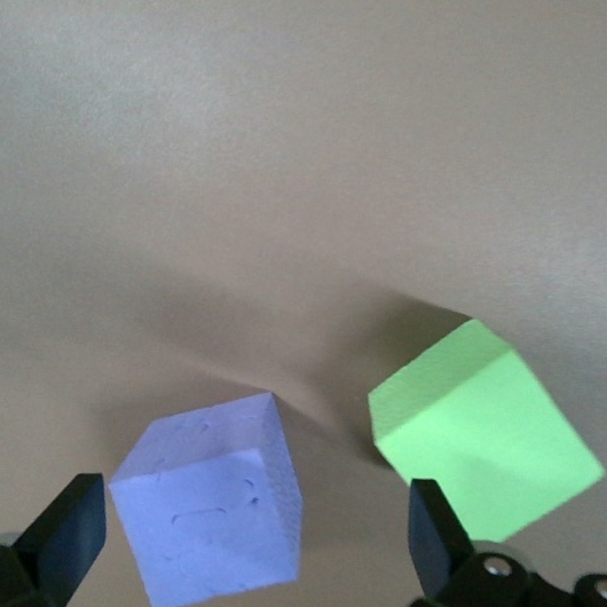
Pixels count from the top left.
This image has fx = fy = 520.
Operator: If the column index for the green block at pixel (465, 419) were accidentally copied from the purple block at pixel (203, 490), would it be too large or too small, with columns numbered left to right? Answer in JSON.
Robot: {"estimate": "too small"}
Operator: Going to the green block at pixel (465, 419) and then back again, does the gripper move rightward first, in the camera's view? Answer in JSON.
Robot: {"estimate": "yes"}
Operator: If this photo were printed across a two-page spread, which page would the purple block at pixel (203, 490) be on, right or left? Answer in JSON.
Robot: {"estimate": "left"}
